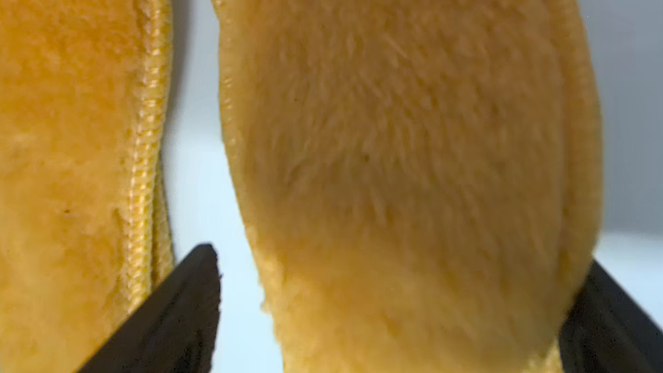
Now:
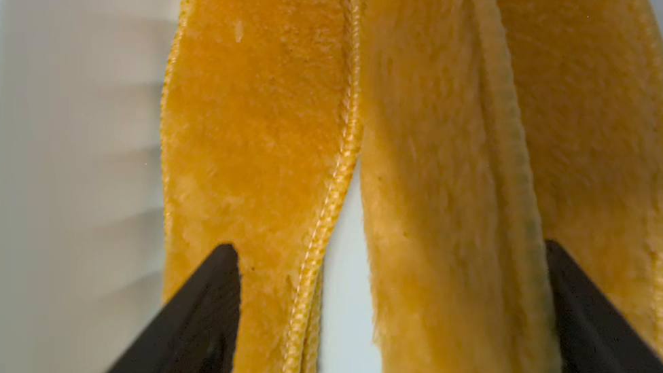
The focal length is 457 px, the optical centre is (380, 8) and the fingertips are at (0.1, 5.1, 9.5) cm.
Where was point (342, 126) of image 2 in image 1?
[143, 21]
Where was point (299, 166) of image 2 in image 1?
[97, 79]
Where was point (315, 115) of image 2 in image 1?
[105, 14]
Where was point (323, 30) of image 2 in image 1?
out of view
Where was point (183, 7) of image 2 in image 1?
out of view
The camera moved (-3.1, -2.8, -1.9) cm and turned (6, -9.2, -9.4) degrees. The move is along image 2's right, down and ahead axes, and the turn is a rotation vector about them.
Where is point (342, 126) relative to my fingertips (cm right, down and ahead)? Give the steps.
Same point in image 1: (143, 21)
Lens distortion: small
With the camera's turn undone = (143, 21) rotated by (-6, 9.2, 9.4) degrees = (226, 36)
Disparity in x = 226 - 342 = -116 px
Pixels from centre = 226 - 380 = -154 px
Depth = (focal length * move right - pixels from centre * move ahead) / disparity = (457 * (-3.1) - (-154) * (-1.9)) / (-116) = (-1416.7 - 292.6) / (-116) = -1709.3 / (-116) = 14.7 cm
Right of the camera ~ -1.2 cm
Down from the camera ~ 3.6 cm
From the fingertips = (right, down, depth) - fingertips = (-1.2, 3.6, 14.7) - (0.1, 5.1, 9.5) = (-1.3, -1.5, 5.2) cm
Between the fingers? no
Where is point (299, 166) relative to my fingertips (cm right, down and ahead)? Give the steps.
Same point in image 1: (97, 79)
Lens distortion: small
With the camera's turn undone = (97, 79) rotated by (-6, 9.2, 9.4) degrees = (176, 82)
Disparity in x = 176 - 299 = -123 px
Pixels from centre = 176 - 380 = -204 px
Depth = (focal length * move right - pixels from centre * move ahead) / disparity = (457 * (-3.1) - (-204) * (-1.9)) / (-123) = (-1416.7 - 387.6) / (-123) = -1804.3 / (-123) = 14.7 cm
Right of the camera ~ -2.6 cm
Down from the camera ~ 4.8 cm
From the fingertips = (right, down, depth) - fingertips = (-2.6, 4.8, 14.7) - (0.1, 5.1, 9.5) = (-2.7, -0.3, 5.2) cm
Between the fingers? no
